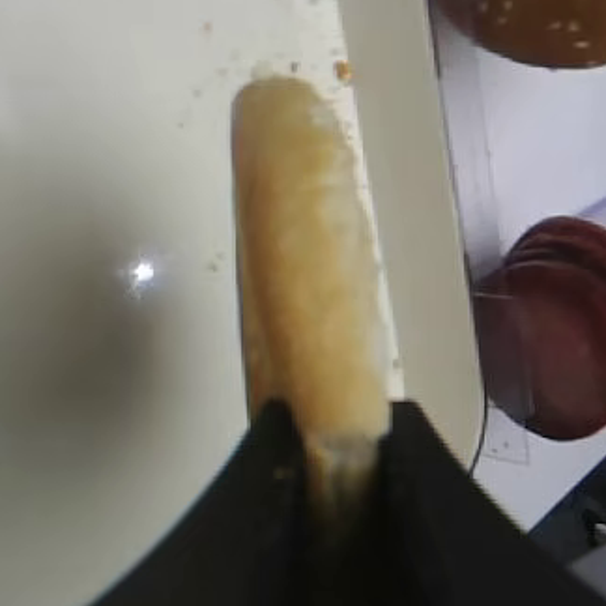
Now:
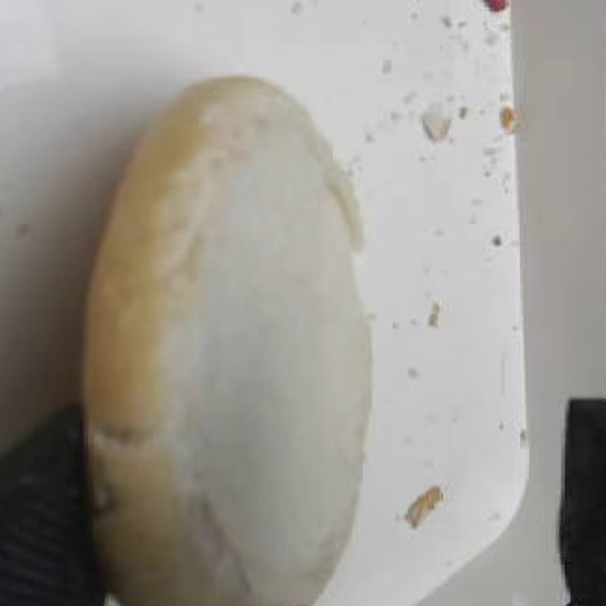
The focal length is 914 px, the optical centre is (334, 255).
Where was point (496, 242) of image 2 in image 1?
hidden
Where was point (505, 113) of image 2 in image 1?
[339, 66]
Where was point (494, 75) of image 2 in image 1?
[322, 32]
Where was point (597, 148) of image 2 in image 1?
[421, 92]
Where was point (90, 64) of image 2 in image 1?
out of view
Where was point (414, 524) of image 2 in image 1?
hidden
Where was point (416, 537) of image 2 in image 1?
hidden
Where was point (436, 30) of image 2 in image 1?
out of view
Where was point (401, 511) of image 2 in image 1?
hidden
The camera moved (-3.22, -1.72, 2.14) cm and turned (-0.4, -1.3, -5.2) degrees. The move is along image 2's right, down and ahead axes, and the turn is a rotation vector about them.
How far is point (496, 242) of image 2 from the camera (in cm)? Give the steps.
In image 1: hidden, so can't triangulate
Depth ≈ 24.1 cm
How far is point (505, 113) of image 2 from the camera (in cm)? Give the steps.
In image 1: (339, 66)
Lens distortion: small
Corrected for the turn = (339, 66) rotated by (0.4, 1.3, 5.2) degrees = (377, 61)
Shift in x = 377 - 505 = -128 px
Pixels from centre = 377 - 334 = 43 px
Depth = (focal length × move right - pixels from centre × move ahead) / shift = (914 × (-3.22) - 43 × 2.14) / (-128) = (-2943.08 - 92.02) / (-128) = -3035.1 / (-128) = 23.7 cm
